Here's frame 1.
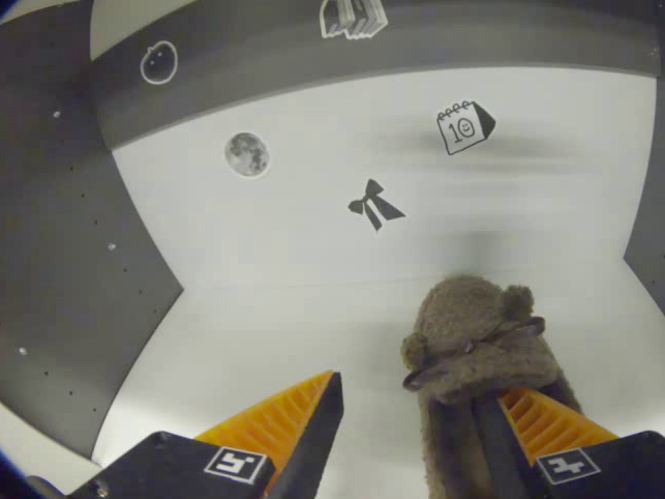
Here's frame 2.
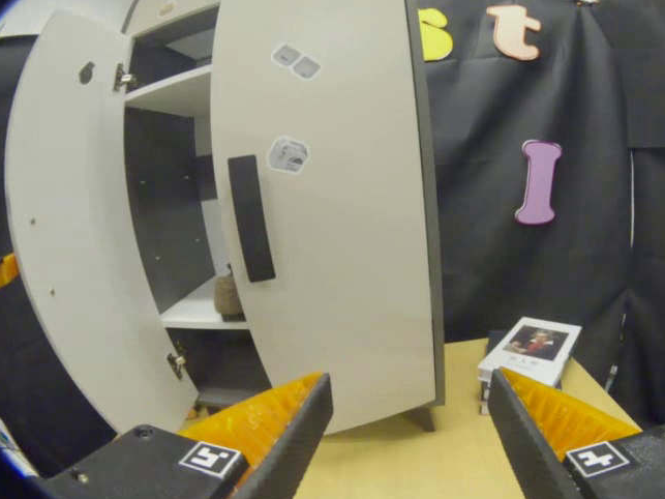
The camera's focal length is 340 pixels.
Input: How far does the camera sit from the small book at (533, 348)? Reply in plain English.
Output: 62 cm.
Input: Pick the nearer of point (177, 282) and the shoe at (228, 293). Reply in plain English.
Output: The nearer one is the shoe at (228, 293).
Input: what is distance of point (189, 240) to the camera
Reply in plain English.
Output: It's roughly 71 cm from the lens.
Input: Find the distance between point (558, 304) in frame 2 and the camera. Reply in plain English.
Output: 91 cm.
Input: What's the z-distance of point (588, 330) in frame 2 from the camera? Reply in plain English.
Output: Looks like 90 cm.
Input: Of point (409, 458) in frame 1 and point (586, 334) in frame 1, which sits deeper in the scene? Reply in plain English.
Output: That's point (586, 334) in frame 1.
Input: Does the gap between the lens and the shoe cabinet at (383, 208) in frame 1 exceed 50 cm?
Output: no
